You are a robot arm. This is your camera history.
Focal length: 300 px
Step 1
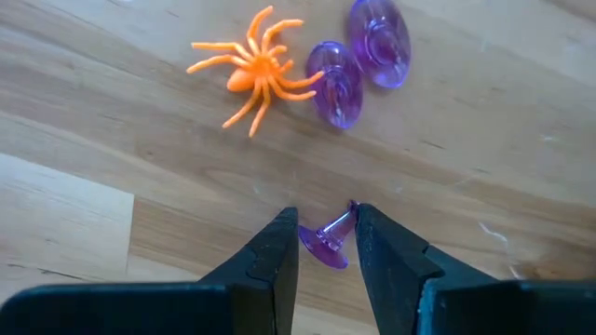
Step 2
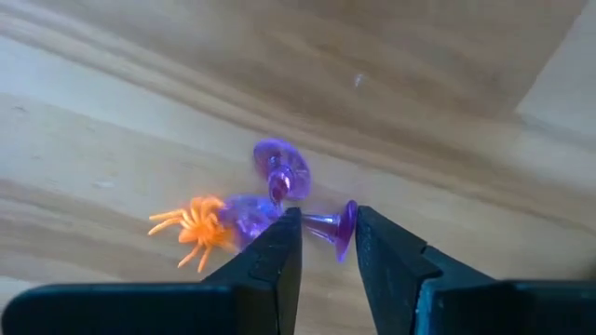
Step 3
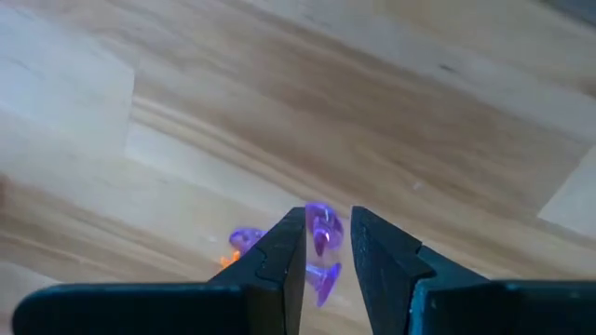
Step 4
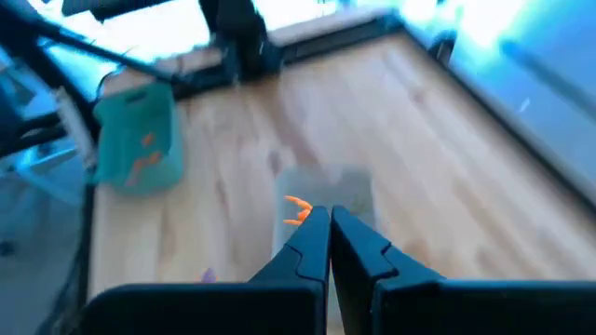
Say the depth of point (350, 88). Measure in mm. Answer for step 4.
It's about 642mm away.

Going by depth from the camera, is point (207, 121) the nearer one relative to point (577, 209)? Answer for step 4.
No

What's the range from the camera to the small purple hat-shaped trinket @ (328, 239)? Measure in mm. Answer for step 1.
The small purple hat-shaped trinket @ (328, 239) sits about 114mm away.

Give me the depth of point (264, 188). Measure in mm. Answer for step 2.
It's 106mm away.

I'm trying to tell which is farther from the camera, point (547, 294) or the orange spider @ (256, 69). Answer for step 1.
It's the orange spider @ (256, 69).

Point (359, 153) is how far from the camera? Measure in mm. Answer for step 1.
The camera is 96mm from point (359, 153).

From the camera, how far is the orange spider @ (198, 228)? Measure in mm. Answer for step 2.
About 110mm.

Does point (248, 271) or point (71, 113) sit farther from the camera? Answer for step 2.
Point (71, 113), by depth.

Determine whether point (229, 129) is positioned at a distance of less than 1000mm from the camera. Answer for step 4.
Yes

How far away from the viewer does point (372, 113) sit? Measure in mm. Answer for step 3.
That's 115mm.

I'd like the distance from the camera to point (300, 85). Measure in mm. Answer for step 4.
The depth is 663mm.

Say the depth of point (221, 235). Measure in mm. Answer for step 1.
Point (221, 235) sits about 116mm away.

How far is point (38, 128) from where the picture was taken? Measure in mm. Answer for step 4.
The depth is 641mm.

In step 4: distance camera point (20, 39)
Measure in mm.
About 478mm from the camera.

